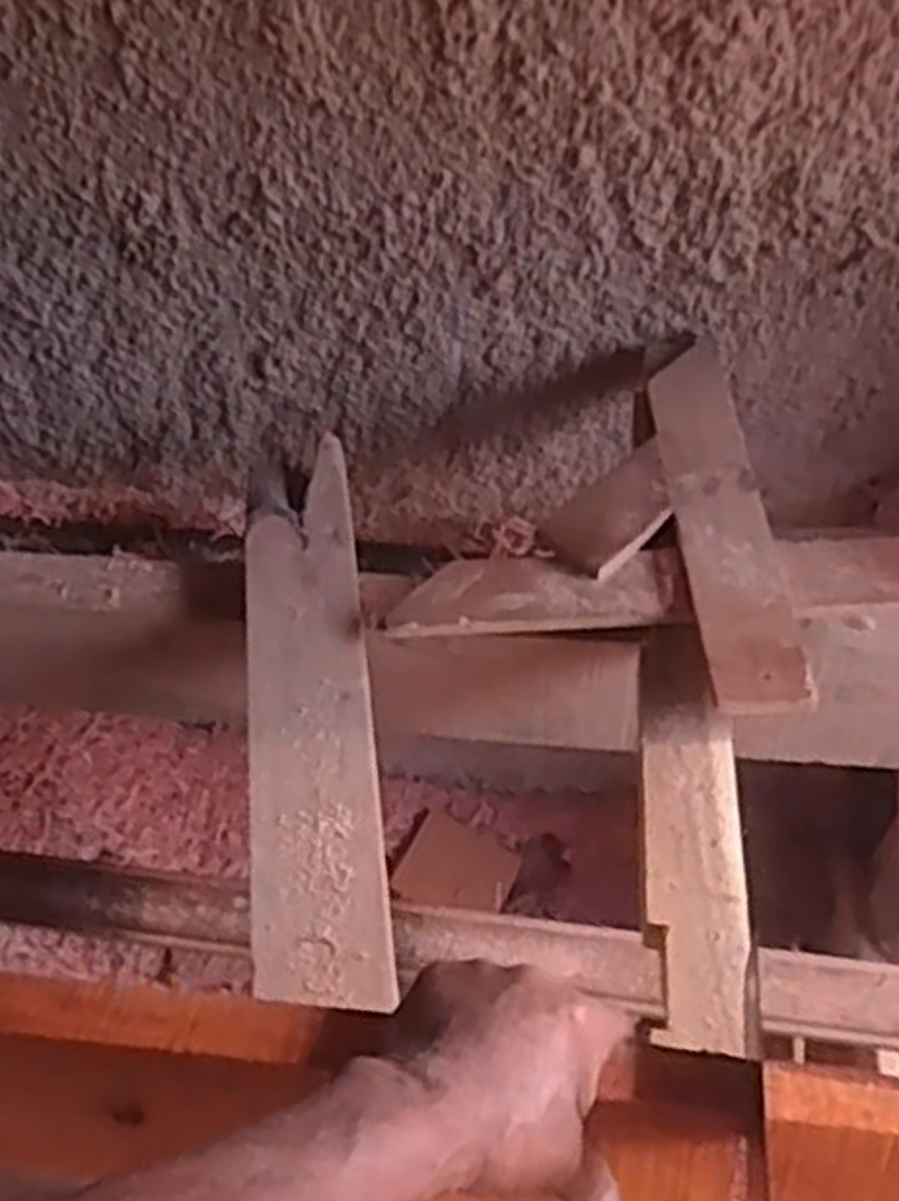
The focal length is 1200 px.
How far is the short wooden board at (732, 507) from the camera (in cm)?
87.3
